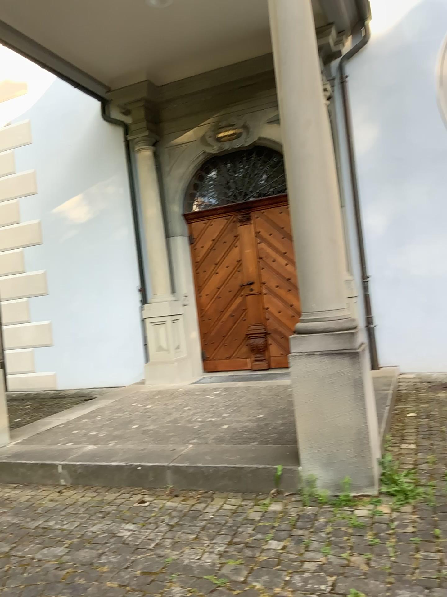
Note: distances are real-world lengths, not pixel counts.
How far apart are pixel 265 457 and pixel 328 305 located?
1066mm

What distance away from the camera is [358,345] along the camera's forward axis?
9.39 ft

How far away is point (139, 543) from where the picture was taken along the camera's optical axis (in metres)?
2.54

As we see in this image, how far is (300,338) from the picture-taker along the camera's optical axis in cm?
294

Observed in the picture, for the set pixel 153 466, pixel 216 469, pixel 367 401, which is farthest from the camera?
pixel 153 466

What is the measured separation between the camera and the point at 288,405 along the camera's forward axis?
442 cm

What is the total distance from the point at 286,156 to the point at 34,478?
2.93 meters

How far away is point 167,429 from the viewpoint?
409 centimetres

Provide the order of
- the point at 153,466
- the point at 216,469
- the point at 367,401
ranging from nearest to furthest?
the point at 367,401 → the point at 216,469 → the point at 153,466

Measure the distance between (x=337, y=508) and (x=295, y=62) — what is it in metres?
2.56

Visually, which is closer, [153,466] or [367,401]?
[367,401]

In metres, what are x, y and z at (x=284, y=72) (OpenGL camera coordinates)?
(0.37, 1.33, -3.01)

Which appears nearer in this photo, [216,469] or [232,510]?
[232,510]

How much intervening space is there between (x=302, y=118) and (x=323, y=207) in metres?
0.55

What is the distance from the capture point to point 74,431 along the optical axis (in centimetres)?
434

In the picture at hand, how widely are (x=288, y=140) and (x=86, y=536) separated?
8.36 feet

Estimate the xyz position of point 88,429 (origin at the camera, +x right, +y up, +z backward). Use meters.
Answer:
(-1.18, -1.21, -4.37)

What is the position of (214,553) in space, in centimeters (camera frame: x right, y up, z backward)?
(-4, -124, -236)

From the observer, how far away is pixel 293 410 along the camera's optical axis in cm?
302

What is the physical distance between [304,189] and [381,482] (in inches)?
69.7

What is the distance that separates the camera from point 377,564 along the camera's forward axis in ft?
6.98

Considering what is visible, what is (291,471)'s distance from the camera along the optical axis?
301cm
